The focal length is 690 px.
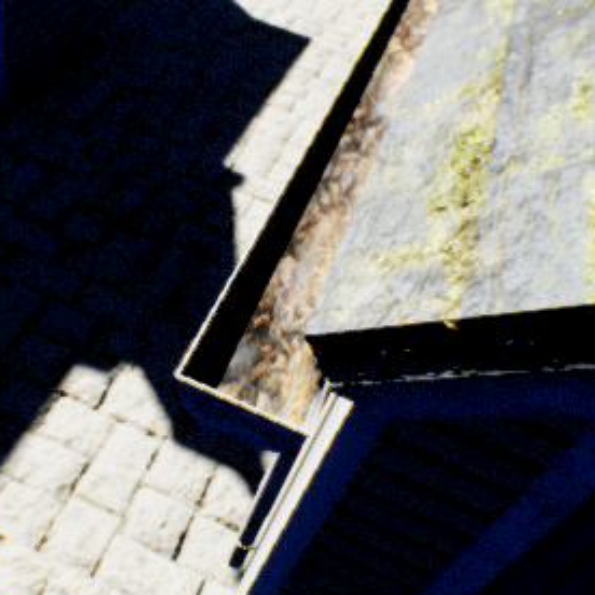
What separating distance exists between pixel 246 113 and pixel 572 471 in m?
6.94

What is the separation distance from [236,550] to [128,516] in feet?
2.53

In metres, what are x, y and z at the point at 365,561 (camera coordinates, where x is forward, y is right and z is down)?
(2.94, 0.26, 1.08)

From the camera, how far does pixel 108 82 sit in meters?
8.09

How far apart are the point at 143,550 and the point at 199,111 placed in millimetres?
5405

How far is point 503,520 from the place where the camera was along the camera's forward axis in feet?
8.19

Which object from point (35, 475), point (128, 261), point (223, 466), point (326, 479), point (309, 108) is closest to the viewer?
point (326, 479)

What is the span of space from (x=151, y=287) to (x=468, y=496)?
13.4 ft

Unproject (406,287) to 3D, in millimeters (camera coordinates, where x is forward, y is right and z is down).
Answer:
(1312, 194, -21)

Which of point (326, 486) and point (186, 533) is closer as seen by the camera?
point (326, 486)

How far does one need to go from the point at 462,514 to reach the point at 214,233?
463 centimetres

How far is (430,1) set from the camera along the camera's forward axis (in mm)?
3315

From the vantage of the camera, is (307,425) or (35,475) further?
(35,475)

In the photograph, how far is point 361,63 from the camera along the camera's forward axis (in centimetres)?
249

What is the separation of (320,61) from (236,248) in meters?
4.43

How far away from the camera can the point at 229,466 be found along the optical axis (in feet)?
16.5

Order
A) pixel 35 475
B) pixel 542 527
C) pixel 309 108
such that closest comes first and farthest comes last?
1. pixel 542 527
2. pixel 35 475
3. pixel 309 108

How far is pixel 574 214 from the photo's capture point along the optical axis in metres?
1.29

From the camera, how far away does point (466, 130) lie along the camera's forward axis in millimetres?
1738

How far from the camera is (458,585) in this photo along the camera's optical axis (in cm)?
284

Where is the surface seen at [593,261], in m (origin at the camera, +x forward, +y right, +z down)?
(1.17, 0.47, -0.06)

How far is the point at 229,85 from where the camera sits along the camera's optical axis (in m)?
8.77
